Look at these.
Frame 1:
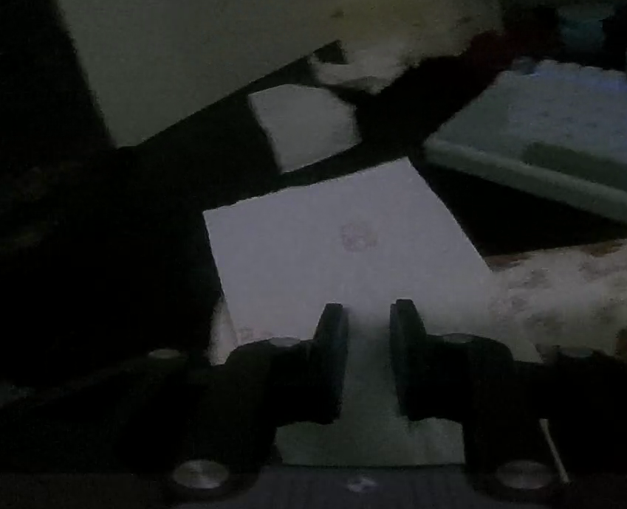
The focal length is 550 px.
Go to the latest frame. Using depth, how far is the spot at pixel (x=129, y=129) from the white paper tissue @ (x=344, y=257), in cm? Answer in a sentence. The distance of the spot at pixel (x=129, y=129) from the white paper tissue @ (x=344, y=257) is about 127.3 cm.
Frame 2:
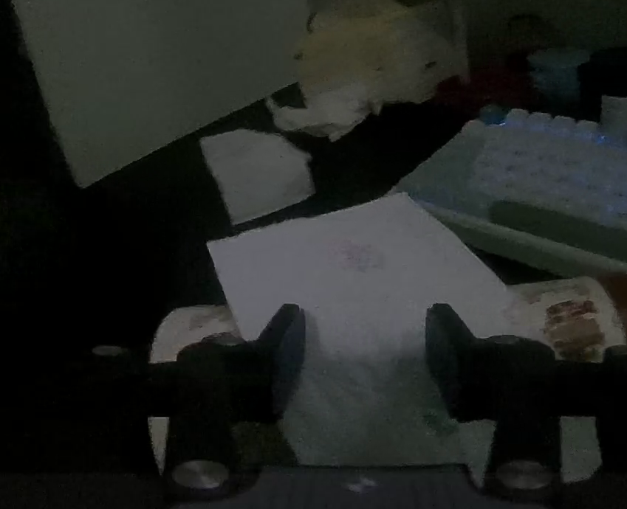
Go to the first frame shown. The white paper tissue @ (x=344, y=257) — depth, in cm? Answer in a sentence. The distance from the camera to the white paper tissue @ (x=344, y=257) is 17.1 cm.
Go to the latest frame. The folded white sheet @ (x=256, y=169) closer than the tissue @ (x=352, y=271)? no
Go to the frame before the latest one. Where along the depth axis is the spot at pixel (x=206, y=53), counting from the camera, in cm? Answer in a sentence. The camera sees the spot at pixel (x=206, y=53) at a depth of 121.4 cm.
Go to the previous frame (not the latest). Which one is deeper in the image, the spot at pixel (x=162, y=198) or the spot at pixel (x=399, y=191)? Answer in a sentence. Comparing the spot at pixel (x=162, y=198) and the spot at pixel (x=399, y=191), the more distant object is the spot at pixel (x=162, y=198).
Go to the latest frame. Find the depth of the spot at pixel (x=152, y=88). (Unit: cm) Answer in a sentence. Judging by eye, the spot at pixel (x=152, y=88) is 122.9 cm from the camera.
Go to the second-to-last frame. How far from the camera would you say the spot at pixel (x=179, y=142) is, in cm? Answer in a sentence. The spot at pixel (x=179, y=142) lies at roughly 52.9 cm from the camera.
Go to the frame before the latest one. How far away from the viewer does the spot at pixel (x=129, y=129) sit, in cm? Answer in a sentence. The spot at pixel (x=129, y=129) appears at a camera distance of 131.2 cm.
